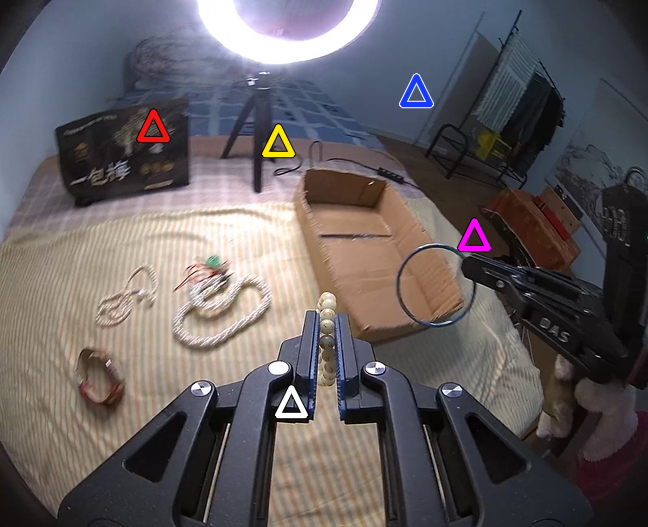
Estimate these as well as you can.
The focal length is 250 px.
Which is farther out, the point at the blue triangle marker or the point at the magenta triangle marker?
the point at the blue triangle marker
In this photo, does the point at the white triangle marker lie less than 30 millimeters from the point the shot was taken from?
nope
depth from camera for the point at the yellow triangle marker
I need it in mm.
about 547 millimeters
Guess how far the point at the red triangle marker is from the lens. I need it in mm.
about 263 millimeters
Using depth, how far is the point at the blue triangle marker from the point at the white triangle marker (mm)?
about 2219 millimeters
